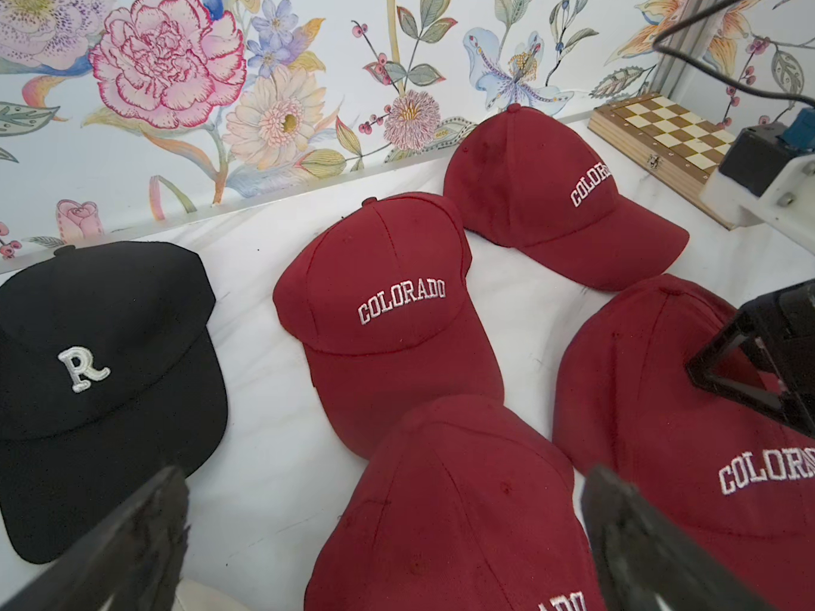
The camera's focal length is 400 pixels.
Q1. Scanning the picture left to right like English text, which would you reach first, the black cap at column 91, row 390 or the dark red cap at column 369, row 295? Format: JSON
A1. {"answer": "the black cap"}

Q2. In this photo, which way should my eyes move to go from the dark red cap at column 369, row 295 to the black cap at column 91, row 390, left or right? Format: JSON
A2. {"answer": "left"}

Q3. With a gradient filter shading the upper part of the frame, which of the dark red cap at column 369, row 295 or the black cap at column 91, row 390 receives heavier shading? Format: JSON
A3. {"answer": "the dark red cap"}

